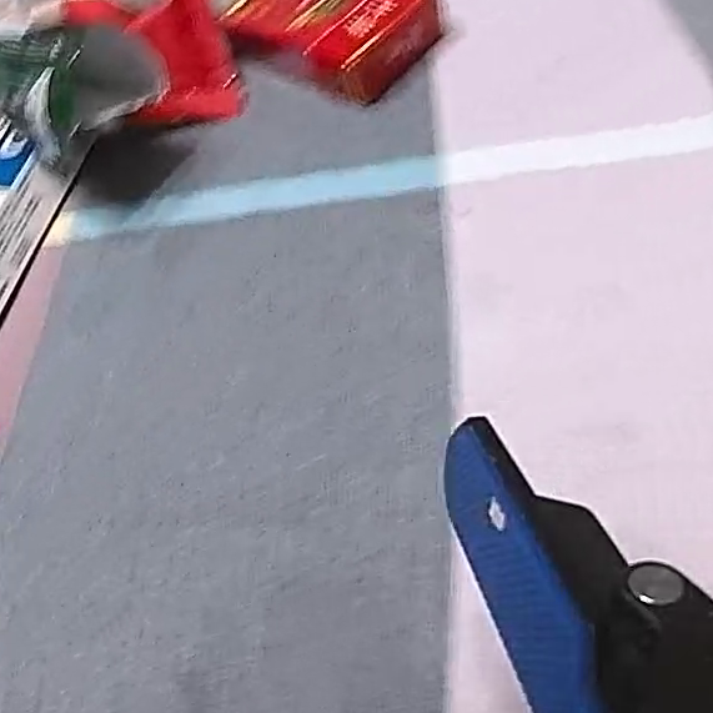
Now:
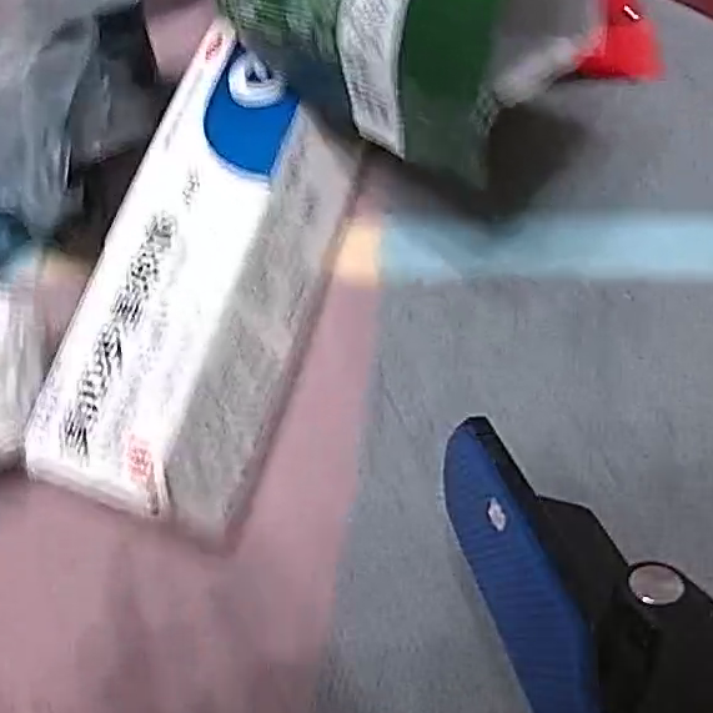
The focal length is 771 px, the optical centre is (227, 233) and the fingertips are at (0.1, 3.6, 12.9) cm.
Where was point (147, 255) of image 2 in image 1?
out of view
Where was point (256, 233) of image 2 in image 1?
out of view
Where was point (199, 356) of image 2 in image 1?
out of view
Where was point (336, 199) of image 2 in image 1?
[54, 202]
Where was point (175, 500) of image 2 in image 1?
out of view
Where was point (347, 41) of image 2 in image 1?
[28, 112]
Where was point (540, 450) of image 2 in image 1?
[126, 314]
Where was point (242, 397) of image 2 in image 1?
out of view
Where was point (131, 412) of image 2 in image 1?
out of view
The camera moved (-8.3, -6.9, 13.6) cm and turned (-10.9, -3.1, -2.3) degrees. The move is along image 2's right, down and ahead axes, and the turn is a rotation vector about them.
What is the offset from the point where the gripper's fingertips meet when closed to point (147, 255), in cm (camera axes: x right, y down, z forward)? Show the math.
Match in image 1: out of view, so can't triangulate
Estimated depth: about 17.8 cm
Right of the camera = (x - centre x) * depth / focal length = (147 - 227) * 17.8 / 771 = -1.8 cm
Down from the camera = (y - centre y) * depth / focal length = (255 - 233) * 17.8 / 771 = 0.5 cm
From the fingertips = (right, down, depth) - fingertips = (-1.8, 0.5, 17.8) - (0.1, 3.6, 12.9) = (-1.9, -3.1, 4.9) cm
Between the fingers? no
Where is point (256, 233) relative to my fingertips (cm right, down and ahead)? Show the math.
Match in image 1: out of view, so can't triangulate
Estimated depth: about 16.9 cm
Right of the camera = (x - centre x) * depth / focal length = (256 - 227) * 16.9 / 771 = 0.6 cm
Down from the camera = (y - centre y) * depth / focal length = (233 - 233) * 16.9 / 771 = 0.0 cm
From the fingertips = (right, down, depth) - fingertips = (0.6, 0.0, 16.9) - (0.1, 3.6, 12.9) = (0.5, -3.6, 4.0) cm
Between the fingers? no
